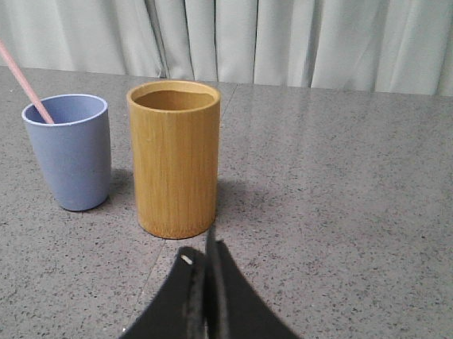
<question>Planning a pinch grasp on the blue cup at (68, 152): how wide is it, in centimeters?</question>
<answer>7.1 cm</answer>
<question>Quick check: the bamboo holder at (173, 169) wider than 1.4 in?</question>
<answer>Yes</answer>
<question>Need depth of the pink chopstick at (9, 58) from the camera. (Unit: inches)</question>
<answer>14.5 in</answer>
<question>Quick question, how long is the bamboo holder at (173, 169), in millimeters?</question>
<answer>152 mm</answer>
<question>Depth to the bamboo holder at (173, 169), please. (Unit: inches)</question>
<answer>13.1 in</answer>
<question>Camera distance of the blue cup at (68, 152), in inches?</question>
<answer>14.3 in</answer>
